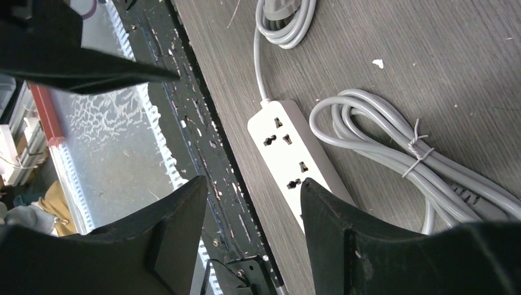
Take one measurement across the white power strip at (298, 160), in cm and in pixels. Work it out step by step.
True span ≈ 5.5 cm
Opposite edges: (273, 175), (321, 148)
Apparent span = √((321 − 273)² + (175 − 148)²) = 55 px
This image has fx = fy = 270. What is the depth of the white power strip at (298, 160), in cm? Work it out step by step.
Distance = focal length × true span ÷ apparent span = 270 × 5.5 ÷ 55 = 27.0 cm
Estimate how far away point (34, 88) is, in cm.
64.3
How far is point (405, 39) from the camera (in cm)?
21.3
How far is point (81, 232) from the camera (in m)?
0.658
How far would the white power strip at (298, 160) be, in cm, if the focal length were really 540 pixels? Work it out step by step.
Distance = focal length × true span ÷ apparent span = 540 × 5.5 ÷ 55 = 54.0 cm
